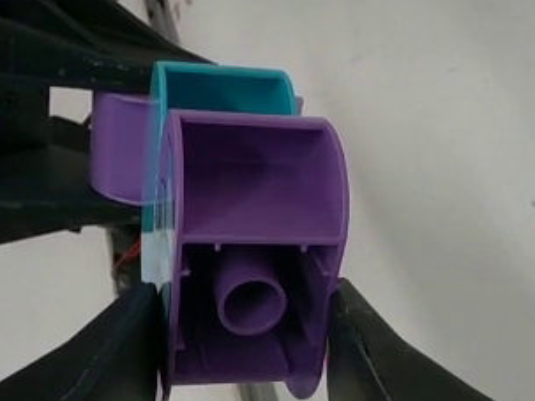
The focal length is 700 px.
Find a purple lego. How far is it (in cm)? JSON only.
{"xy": [253, 186], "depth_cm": 14.1}
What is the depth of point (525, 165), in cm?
38.4
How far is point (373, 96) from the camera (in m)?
0.479
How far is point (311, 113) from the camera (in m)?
0.522
